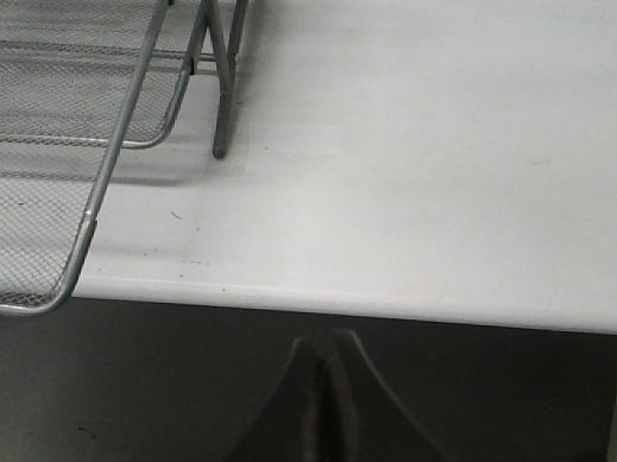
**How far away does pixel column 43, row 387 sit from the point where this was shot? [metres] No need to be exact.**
The depth is 1.10 metres.

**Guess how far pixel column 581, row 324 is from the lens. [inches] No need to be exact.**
Approximately 15 inches.

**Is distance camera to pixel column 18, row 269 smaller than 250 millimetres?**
No.

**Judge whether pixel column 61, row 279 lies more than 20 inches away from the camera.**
No.

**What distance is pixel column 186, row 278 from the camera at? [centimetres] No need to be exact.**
It's 41 centimetres away.

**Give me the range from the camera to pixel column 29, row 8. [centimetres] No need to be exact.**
Somewhere near 54 centimetres.

